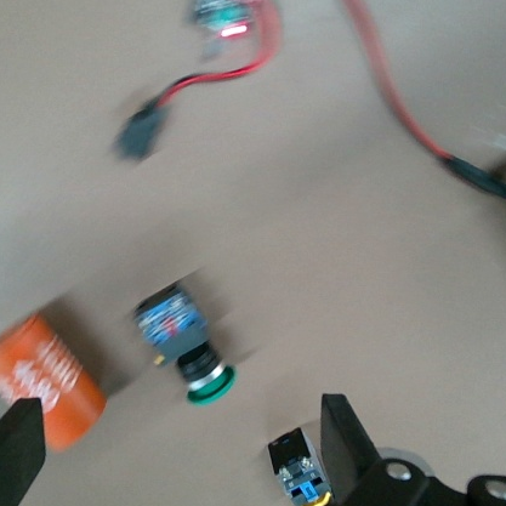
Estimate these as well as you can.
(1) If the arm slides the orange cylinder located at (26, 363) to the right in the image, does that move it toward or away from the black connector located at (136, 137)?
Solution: toward
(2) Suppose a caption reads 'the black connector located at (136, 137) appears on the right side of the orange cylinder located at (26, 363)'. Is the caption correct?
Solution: yes
